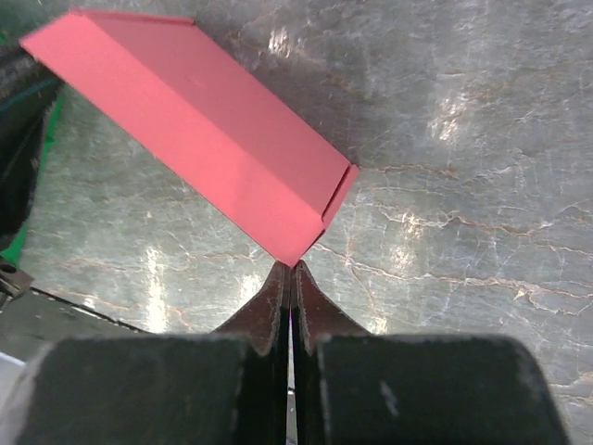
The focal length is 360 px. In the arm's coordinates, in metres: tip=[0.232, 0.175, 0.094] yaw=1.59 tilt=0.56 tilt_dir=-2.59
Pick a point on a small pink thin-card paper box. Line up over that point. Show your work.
Small pink thin-card paper box: pixel (151, 69)
Going straight down, the gripper lands at: (330, 200)
Error right in the image ≈ -0.057 m
Error up in the image ≈ 0.075 m
Image right, in the arm's axes = (cos(yaw), sin(yaw)) = (cos(1.59), sin(1.59)) = (-0.019, 1.000)
Image up, in the arm's axes = (-sin(yaw), cos(yaw)) = (-1.000, -0.019)
Move = error right × image right + error up × image up = -0.057 × (-0.019, 1.000) + 0.075 × (-1.000, -0.019) = (-0.074, -0.058) m
Goal = tip + move = (0.232, 0.175) + (-0.074, -0.058) = (0.158, 0.117) m
Length of the move = √((-0.074)² + (-0.058)²) = 0.094 m
Lined up to begin with (within 0.02 m)? 0.094 ≥ 0.02, so no
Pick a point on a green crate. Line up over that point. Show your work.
Green crate: pixel (13, 249)
Going straight down, the gripper lands at: (330, 200)
Error right in the image ≈ -0.285 m
Error up in the image ≈ -0.072 m
Image right, in the arm's axes = (cos(yaw), sin(yaw)) = (cos(1.59), sin(1.59)) = (-0.019, 1.000)
Image up, in the arm's axes = (-sin(yaw), cos(yaw)) = (-1.000, -0.019)
Move = error right × image right + error up × image up = -0.285 × (-0.019, 1.000) + (-0.072) × (-1.000, -0.019) = (0.077, -0.284) m
Goal = tip + move = (0.232, 0.175) + (0.077, -0.284) = (0.309, -0.109) m
Length of the move = √(0.077² + (-0.284)²) = 0.294 m
Lined up to begin with (within 0.02 m)? 0.294 ≥ 0.02, so no
